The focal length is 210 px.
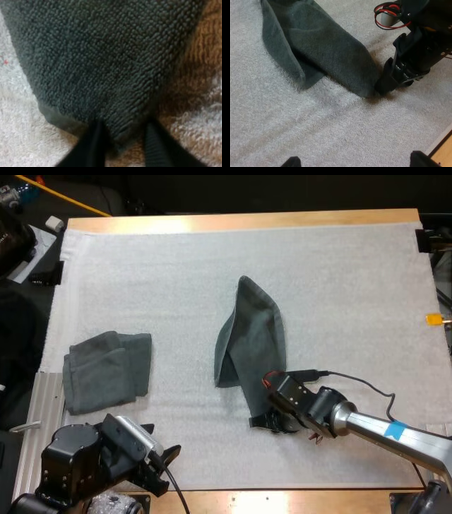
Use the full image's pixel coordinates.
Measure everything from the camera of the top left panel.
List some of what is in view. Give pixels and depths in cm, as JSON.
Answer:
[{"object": "towel", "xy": [103, 63], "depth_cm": 12.0}]

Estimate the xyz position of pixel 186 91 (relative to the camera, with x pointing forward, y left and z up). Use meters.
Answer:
(0.115, -0.040, -0.003)

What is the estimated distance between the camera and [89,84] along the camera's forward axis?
0.126 metres

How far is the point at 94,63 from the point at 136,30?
0.097ft

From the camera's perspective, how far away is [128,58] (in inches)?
4.59

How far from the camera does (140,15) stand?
0.110 m

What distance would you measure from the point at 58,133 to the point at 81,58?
0.064 m

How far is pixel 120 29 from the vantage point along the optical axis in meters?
0.114

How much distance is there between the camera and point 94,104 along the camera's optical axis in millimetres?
130

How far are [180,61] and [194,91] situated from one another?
1.8 cm

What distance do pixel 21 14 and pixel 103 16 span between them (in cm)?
5.0

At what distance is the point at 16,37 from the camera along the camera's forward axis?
0.134 metres

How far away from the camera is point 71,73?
0.128 metres

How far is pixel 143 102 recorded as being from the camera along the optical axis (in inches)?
4.67

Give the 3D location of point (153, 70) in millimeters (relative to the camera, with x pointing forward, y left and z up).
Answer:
(112, -21, 9)
